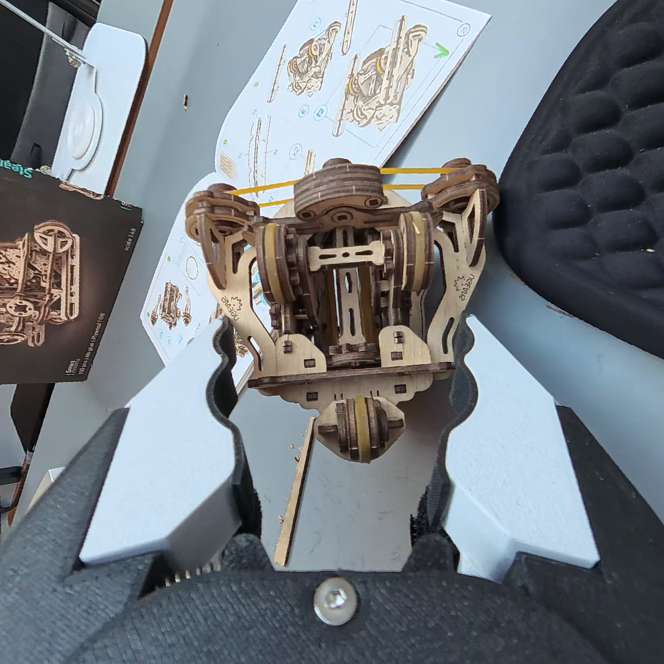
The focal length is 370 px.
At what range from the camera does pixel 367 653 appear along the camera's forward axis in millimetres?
43

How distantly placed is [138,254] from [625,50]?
0.368 m

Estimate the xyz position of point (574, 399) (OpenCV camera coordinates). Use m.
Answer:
(0.098, 0.028, 0.142)

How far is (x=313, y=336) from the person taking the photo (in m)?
0.140

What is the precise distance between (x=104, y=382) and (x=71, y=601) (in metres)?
0.380

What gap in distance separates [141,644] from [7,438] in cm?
68.1

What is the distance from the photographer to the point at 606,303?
0.410 feet

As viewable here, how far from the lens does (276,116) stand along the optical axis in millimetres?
246

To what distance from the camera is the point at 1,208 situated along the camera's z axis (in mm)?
284

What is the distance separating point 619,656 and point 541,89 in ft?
0.640

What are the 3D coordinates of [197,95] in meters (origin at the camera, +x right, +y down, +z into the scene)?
(-0.111, -0.196, 0.320)

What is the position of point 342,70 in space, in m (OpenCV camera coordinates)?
(0.008, -0.152, 0.222)

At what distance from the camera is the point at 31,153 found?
1038 mm

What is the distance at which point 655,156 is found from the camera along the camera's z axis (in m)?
0.121

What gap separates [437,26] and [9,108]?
1.262m

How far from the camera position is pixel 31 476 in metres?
0.481

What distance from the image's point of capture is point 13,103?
100.5 centimetres
